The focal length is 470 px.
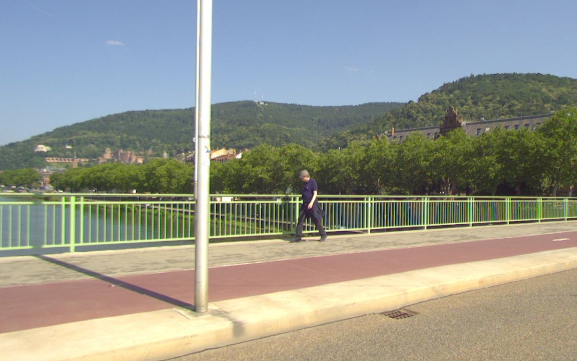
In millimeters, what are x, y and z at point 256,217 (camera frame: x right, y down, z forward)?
(-716, 841, 10984)

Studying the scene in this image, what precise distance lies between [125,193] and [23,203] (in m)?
1.66

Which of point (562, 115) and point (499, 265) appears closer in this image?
point (499, 265)

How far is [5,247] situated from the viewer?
8371 mm

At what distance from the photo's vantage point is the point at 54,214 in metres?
8.75

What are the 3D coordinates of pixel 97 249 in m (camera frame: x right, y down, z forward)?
(-3.58, 1.27, 9.21)

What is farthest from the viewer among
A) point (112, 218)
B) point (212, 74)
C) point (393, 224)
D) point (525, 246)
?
point (393, 224)

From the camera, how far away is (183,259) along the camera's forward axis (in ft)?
26.9

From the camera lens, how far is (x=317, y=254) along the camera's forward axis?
898 centimetres

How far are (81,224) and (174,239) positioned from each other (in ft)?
5.85

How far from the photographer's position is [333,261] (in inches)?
319

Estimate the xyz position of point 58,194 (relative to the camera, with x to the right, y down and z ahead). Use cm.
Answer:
(-406, 25, 878)

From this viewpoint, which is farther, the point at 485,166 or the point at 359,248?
the point at 485,166

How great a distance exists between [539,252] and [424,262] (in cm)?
336

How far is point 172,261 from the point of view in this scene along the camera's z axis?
8.02 metres

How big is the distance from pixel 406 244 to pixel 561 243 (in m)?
4.37

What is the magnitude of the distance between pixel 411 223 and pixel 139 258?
27.9 ft

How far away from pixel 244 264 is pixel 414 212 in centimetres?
779

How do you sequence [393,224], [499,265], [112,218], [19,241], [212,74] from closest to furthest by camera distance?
[212,74]
[499,265]
[19,241]
[112,218]
[393,224]

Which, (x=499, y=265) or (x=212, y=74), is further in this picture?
(x=499, y=265)

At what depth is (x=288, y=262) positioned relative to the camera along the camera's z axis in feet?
26.3

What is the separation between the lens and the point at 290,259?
27.0ft

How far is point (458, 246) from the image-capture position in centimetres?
1045
